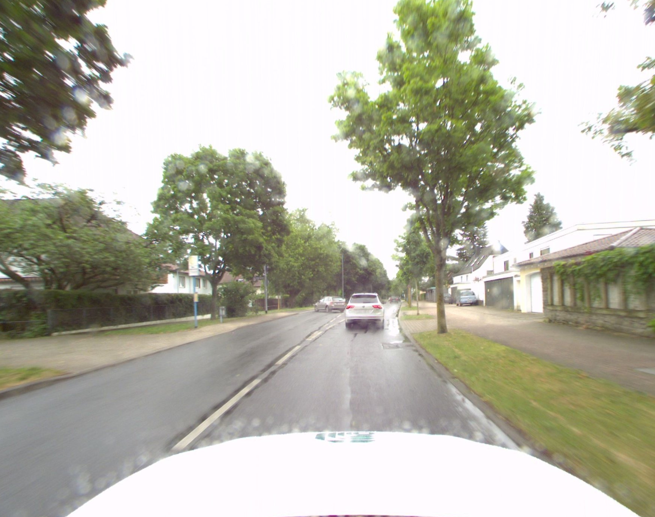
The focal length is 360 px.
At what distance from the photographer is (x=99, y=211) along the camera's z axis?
1765 cm

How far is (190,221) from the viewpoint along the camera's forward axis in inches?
840

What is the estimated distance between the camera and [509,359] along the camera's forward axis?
7.02 m

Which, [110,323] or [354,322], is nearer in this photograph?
[354,322]

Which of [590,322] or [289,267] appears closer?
[590,322]

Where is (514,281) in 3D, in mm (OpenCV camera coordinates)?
(12788, 1613, 24261)

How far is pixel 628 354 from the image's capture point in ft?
21.2

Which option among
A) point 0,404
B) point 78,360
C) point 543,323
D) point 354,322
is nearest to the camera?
point 0,404

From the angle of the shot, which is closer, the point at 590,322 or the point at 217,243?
the point at 590,322

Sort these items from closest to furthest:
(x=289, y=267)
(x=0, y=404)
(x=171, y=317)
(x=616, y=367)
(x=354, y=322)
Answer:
(x=0, y=404) → (x=616, y=367) → (x=354, y=322) → (x=171, y=317) → (x=289, y=267)

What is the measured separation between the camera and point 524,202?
12.6m

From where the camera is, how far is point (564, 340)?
344 inches

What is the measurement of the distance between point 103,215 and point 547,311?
2006 cm

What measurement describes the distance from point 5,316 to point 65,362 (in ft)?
36.7

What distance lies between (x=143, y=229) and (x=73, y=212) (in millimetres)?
3018

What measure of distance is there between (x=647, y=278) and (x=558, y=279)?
4517 millimetres

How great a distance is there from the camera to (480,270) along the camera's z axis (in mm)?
66098

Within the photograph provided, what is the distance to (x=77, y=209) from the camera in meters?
16.5

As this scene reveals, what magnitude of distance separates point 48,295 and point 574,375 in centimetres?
1874

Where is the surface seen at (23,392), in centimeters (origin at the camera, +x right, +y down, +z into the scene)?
(-477, 210, 573)

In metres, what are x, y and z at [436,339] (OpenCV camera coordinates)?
(3.33, 2.43, 10.67)

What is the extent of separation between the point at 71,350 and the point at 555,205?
2543 inches

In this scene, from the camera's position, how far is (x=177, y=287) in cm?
5093
